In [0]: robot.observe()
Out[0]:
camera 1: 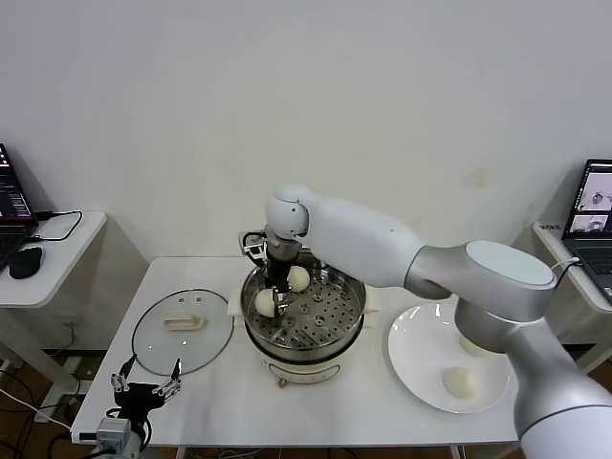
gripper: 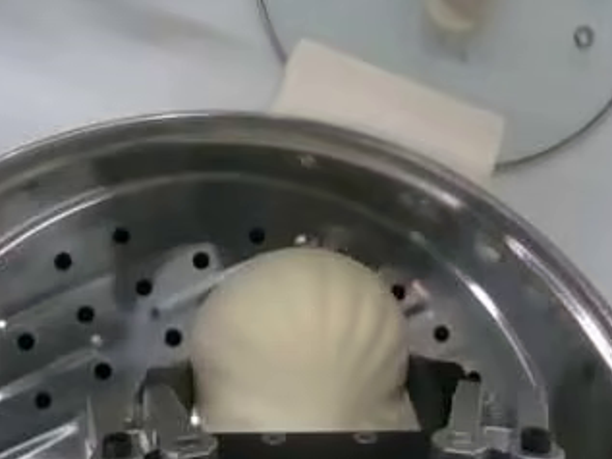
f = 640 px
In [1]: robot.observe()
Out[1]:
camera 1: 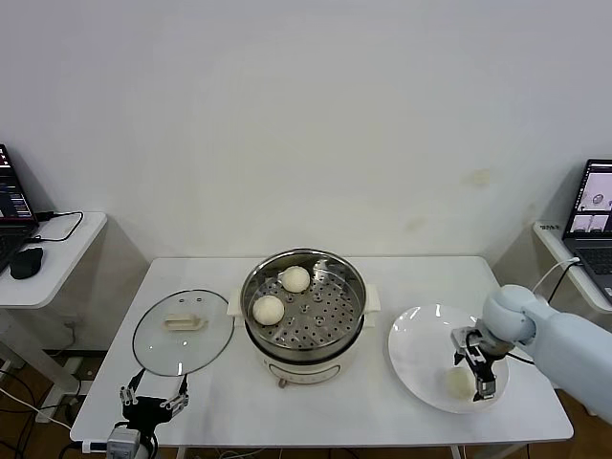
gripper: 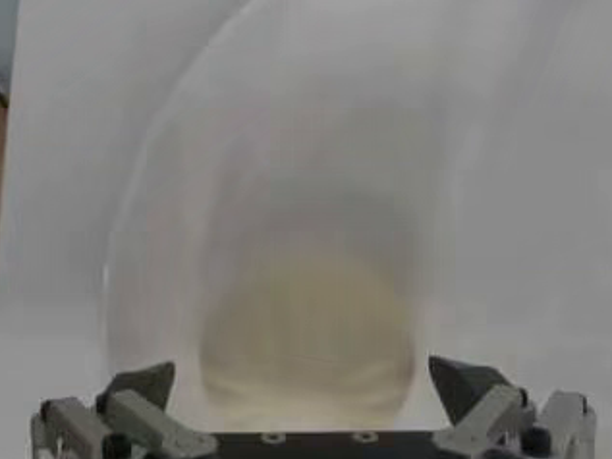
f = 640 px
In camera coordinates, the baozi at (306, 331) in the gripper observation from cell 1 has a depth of 25 cm.
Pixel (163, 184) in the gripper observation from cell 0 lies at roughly 26 cm from the camera.
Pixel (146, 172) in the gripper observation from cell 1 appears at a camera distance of 22 cm.
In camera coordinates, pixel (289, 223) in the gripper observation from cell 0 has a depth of 27 cm.
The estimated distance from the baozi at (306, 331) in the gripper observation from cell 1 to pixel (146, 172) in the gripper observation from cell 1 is 9 cm.
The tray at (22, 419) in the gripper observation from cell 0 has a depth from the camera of 24 cm.
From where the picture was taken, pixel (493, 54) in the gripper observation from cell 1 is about 23 cm away.
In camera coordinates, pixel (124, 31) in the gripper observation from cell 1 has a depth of 24 cm.
